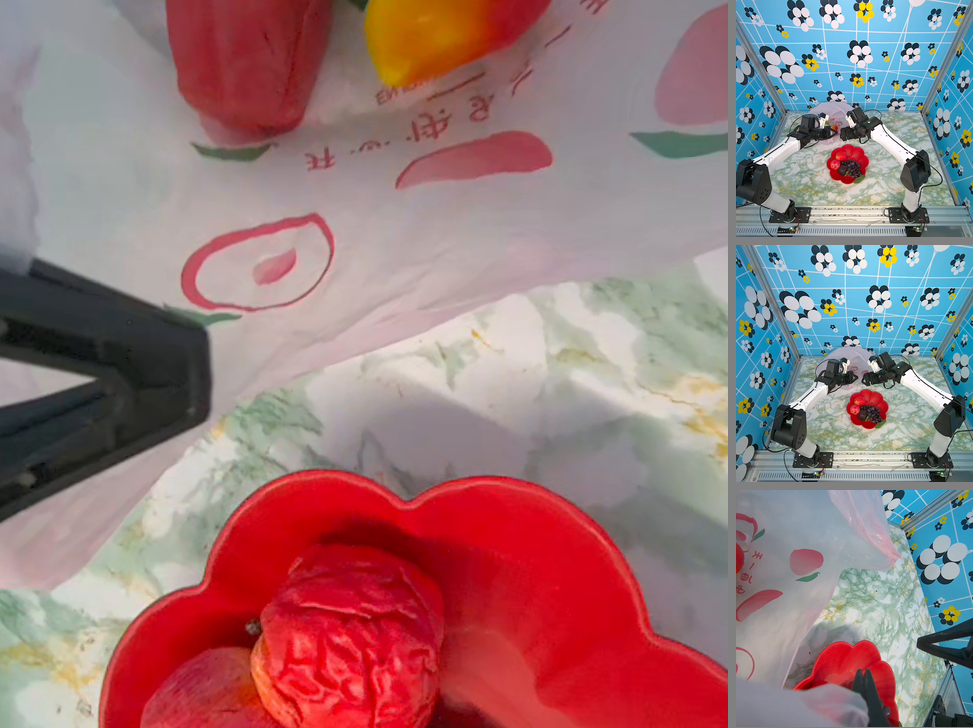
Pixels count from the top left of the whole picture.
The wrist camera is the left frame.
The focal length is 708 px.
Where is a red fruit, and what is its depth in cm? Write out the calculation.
Pixel: (247, 21)
Opposite edges: (167, 29), (331, 5)
Apparent span = √((331 - 167)² + (29 - 5)²) = 166 px
Real span ≈ 7.3 cm
Distance from the camera = focal length · real span / apparent span = 708 · 7.3 / 166 = 31.1 cm
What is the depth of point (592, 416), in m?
0.279
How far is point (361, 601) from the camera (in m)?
0.237
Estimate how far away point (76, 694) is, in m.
0.347
